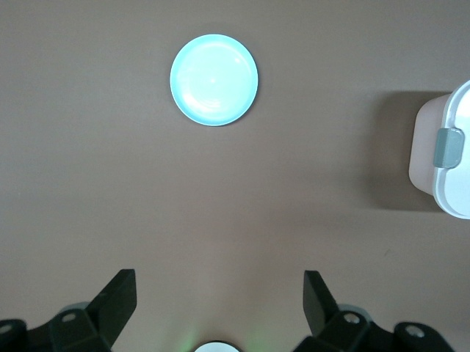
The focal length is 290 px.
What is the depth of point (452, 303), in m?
0.668
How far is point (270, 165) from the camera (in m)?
0.638
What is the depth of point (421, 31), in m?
0.576
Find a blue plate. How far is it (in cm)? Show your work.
Pixel: (214, 72)
Opposite edges: (213, 34), (213, 125)
Span in the image = 125 - 34 = 91 px
Actual span ≈ 18.7 cm
Depth = focal length * actual span / span in the image = 290 * 18.7 / 91 = 59.6 cm
